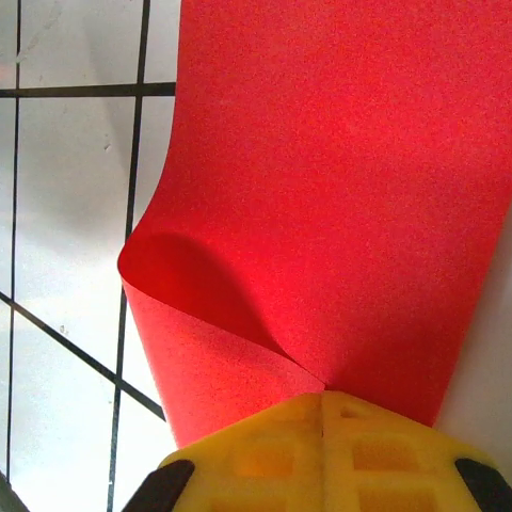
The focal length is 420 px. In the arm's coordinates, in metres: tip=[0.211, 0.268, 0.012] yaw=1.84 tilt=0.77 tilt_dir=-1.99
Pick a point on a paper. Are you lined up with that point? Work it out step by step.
Paper: pixel (366, 181)
Spot straight below the gripper: (328, 412)
Offset right in the image ≈ 0.013 m
Offset up in the image ≈ 0.050 m
Image right, in the arm's axes = (cos(yaw), sin(yaw)) = (cos(1.84), sin(1.84)) = (-0.266, 0.964)
Image up, in the arm's axes = (-sin(yaw), cos(yaw)) = (-0.964, -0.266)
Move = offset right × image right + offset up × image up = 0.013 × (-0.266, 0.964) + 0.050 × (-0.964, -0.266) = (-0.052, -0.001) m
Goal = tip + move = (0.211, 0.268) + (-0.052, -0.001) = (0.159, 0.267) m
Distance to move = √((-0.052)² + (-0.001)²) = 0.052 m
Lined up (within 0.02 m)? 0.052 ≥ 0.02, so no
